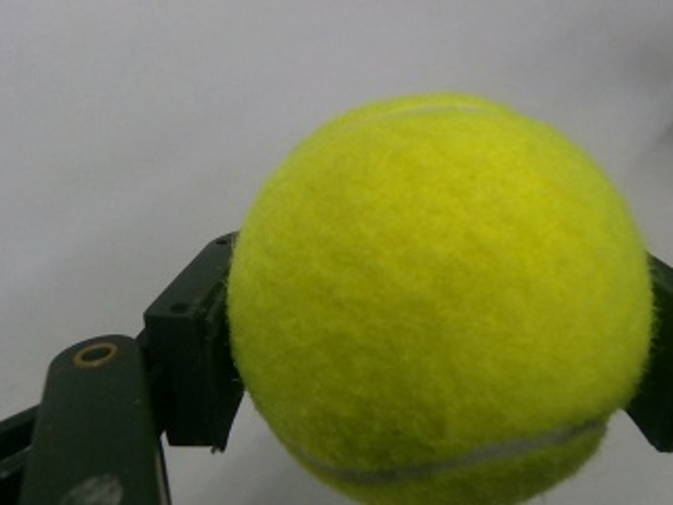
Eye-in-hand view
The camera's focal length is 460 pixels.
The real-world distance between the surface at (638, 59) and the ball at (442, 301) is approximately thirty-one centimetres.
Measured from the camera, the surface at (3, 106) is twenty centimetres away.
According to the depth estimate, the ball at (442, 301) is five centimetres from the camera.
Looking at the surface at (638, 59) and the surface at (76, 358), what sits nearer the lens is the surface at (76, 358).
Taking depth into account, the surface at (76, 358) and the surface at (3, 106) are nineteen centimetres apart.
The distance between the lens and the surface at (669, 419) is seven centimetres.
